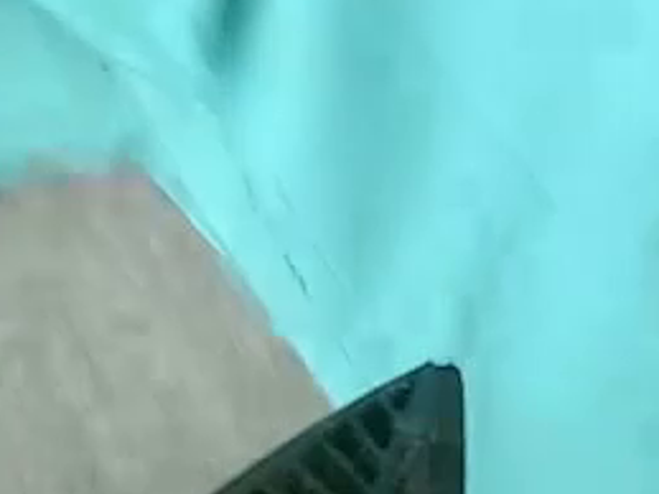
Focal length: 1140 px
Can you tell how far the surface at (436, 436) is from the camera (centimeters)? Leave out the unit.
12.1
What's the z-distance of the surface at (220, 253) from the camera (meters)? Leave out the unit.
0.225
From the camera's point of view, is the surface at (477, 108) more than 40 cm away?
no
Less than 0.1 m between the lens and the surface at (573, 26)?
no
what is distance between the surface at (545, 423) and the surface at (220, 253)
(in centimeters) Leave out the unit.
7.3
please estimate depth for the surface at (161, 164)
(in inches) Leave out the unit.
8.7
